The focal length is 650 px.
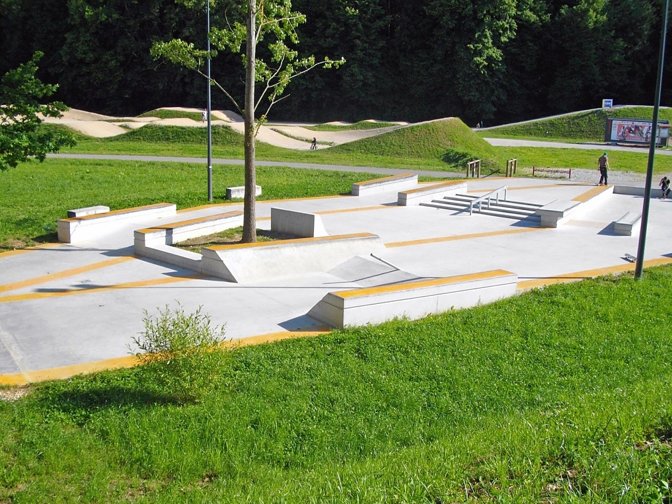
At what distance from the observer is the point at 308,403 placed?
7.19 m

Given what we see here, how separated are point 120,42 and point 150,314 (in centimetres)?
5846

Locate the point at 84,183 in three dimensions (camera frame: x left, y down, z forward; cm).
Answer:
(858, -234, 2212)

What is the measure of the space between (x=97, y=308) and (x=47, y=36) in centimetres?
6456

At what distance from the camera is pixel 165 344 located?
715cm

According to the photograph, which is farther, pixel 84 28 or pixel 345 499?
pixel 84 28

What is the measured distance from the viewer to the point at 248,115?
531 inches

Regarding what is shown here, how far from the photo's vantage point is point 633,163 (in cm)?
3827

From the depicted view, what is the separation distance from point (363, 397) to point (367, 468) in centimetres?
186

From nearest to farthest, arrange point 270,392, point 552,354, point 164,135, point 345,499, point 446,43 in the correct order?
point 345,499
point 270,392
point 552,354
point 164,135
point 446,43

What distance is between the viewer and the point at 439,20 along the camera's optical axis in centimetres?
6095

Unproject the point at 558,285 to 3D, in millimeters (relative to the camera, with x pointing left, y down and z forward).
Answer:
(-4105, 611, 12012)

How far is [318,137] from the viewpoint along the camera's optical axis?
150 ft

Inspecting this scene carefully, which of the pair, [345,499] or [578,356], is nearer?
[345,499]

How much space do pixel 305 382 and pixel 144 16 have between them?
60.4 m

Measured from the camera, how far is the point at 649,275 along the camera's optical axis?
42.3ft

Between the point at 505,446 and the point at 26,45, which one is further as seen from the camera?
the point at 26,45

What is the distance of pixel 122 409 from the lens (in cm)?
685

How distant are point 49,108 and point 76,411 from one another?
11112 millimetres

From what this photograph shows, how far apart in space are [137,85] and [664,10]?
60.7 meters

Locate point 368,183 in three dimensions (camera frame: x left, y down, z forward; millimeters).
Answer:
(-1145, -2430, 22981)

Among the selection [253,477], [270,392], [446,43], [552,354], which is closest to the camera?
[253,477]

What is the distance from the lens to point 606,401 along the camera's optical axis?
6.63 meters
